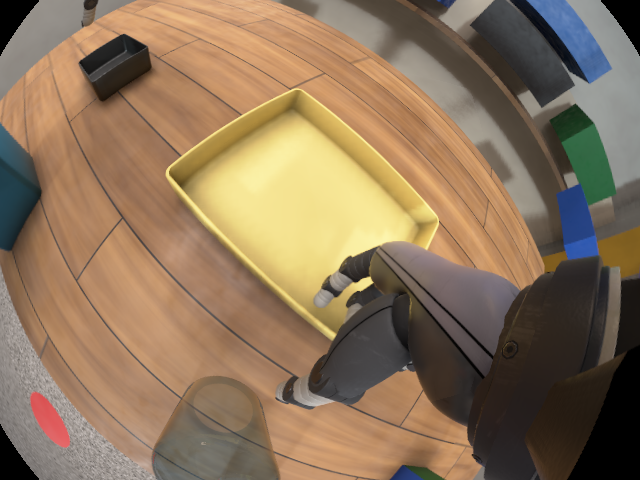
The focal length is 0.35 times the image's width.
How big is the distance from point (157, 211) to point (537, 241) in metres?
2.958

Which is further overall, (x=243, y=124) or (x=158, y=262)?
(x=243, y=124)

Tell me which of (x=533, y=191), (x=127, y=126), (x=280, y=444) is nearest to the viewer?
(x=280, y=444)

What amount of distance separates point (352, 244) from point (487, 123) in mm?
1974

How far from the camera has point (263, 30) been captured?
0.329 metres

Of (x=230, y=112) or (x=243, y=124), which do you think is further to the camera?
(x=230, y=112)

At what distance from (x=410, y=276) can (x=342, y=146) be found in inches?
9.70

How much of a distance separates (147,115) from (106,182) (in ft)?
0.366

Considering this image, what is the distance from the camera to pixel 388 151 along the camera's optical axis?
0.326 m

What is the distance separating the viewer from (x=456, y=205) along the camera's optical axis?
1.170 feet

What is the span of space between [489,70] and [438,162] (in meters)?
1.193

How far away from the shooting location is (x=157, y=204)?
7.77 inches

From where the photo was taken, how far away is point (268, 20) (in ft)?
1.143

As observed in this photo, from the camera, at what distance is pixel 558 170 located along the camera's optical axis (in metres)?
0.834

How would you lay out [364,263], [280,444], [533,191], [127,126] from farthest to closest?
1. [533,191]
2. [127,126]
3. [280,444]
4. [364,263]

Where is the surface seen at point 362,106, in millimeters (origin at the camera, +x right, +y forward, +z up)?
(75, 338, 235)

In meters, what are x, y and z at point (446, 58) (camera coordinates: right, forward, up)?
(0.981, 1.115, 1.407)

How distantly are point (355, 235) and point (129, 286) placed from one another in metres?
0.263

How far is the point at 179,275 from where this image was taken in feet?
0.627

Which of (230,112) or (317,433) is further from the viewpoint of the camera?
(230,112)

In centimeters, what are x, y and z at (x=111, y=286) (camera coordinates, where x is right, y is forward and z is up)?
(-22.2, 15.9, -4.9)

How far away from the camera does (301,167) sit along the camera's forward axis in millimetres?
261

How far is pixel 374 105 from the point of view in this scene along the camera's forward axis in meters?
0.351
